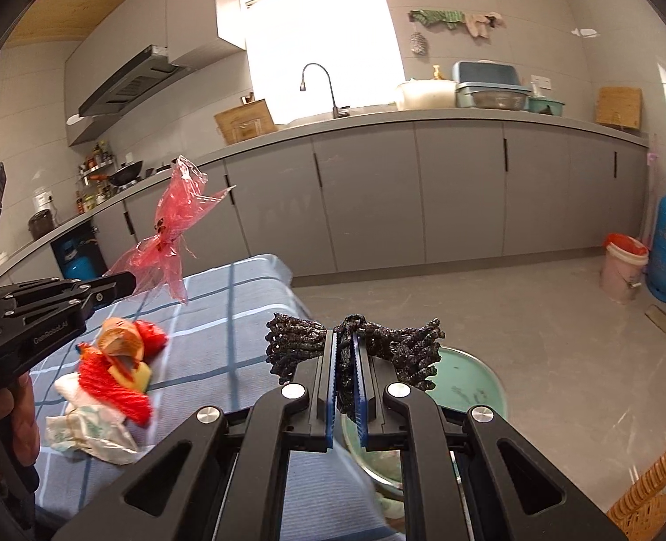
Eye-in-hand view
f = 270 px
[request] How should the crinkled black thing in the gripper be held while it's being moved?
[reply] Firmly, pinched around its middle
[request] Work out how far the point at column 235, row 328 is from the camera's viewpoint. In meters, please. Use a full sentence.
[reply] Relative to the camera, the point at column 235, row 328 sits at a depth of 0.348 m.
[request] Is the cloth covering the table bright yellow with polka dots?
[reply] No, it's blue with a checked pattern
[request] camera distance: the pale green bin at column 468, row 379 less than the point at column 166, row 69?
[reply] Yes
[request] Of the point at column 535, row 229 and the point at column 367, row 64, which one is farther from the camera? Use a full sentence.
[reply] Out of the point at column 367, row 64 and the point at column 535, row 229, the one further from the camera is the point at column 367, row 64.
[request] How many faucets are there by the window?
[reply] One
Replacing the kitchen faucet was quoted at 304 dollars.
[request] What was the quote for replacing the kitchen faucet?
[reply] The quote for replacing the faucet was 304 dollars.
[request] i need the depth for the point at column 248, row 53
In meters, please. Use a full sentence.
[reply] Seen from the camera, the point at column 248, row 53 lies at a depth of 1.294 m.
